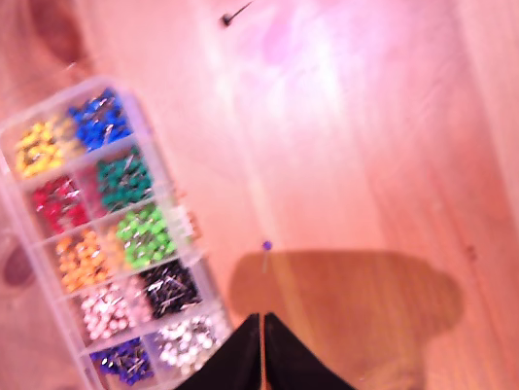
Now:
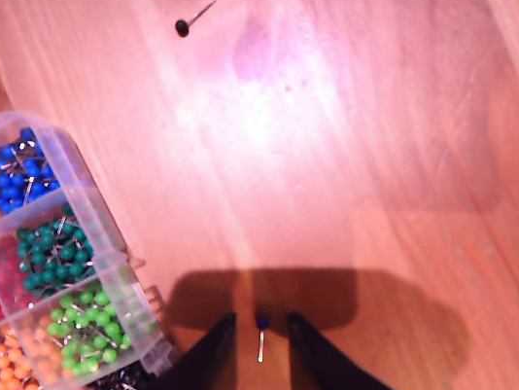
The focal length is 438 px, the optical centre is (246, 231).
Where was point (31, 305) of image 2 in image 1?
[105, 215]
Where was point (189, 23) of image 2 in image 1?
[230, 18]
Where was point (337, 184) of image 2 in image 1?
[331, 147]
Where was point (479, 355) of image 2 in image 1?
[422, 281]
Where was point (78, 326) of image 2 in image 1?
[137, 233]
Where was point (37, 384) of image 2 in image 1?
[105, 272]
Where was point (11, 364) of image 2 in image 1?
[88, 256]
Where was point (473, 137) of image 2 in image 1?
[436, 120]
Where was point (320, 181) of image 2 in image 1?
[318, 144]
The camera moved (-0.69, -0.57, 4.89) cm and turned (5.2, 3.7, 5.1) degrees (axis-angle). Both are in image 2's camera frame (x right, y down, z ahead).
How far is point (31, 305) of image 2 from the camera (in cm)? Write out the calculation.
In image 1: (105, 215)
Lens distortion: small
Corrected for the turn = (105, 215) rotated by (-5.2, -3.7, -5.1) degrees = (74, 269)
Disparity in x = 74 - 31 = 43 px
Pixels from centre = 74 - 246 = -172 px
Depth = (focal length * move right - pixels from centre * move ahead) / disparity = (438 * (-0.69) - (-172) * 4.89) / 43 = (-302.22 - (-841.08)) / 43 = 538.86 / 43 = 12.5 cm
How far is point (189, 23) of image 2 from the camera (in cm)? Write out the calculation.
In image 1: (230, 18)
Lens distortion: small
Corrected for the turn = (230, 18) rotated by (-5.2, -3.7, -5.1) degrees = (186, 68)
Disparity in y = 68 - 23 = 45 px
Pixels from centre = 68 - 231 = -163 px
Depth = (focal length * move down - pixels from centre * move ahead) / disparity = (438 * (-0.57) - (-163) * 4.89) / 45 = (-249.66 - (-797.07)) / 45 = 547.41 / 45 = 12.2 cm
